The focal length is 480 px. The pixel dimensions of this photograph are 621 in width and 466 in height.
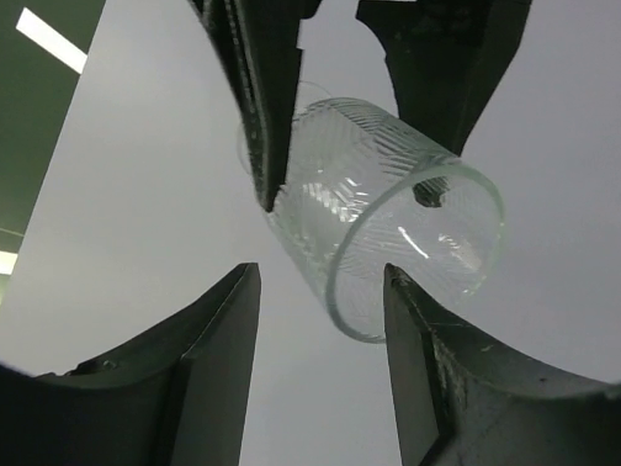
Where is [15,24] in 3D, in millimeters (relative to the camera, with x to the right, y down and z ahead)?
(-579, -410, 927)

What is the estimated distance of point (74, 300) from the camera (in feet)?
2.225

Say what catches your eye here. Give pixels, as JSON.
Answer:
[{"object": "glass", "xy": [396, 217]}]

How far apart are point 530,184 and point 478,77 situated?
43.4cm

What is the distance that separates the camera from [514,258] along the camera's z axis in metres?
0.558

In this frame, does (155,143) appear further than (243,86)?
Yes

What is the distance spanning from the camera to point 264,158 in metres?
0.163

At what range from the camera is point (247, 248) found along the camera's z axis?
2.069 feet

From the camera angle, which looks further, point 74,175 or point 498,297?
point 74,175

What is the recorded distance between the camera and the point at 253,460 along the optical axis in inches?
23.15

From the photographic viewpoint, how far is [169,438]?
0.224 feet

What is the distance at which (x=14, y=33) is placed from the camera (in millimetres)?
921

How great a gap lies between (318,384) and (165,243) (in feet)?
0.907

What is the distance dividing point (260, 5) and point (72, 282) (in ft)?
2.128

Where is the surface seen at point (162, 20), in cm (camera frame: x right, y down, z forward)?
(-22.7, -32.5, 72.4)

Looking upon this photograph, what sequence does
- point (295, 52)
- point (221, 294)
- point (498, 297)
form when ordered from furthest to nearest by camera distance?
point (498, 297) → point (295, 52) → point (221, 294)

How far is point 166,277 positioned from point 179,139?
19.5 centimetres

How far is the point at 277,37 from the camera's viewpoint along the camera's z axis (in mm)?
144
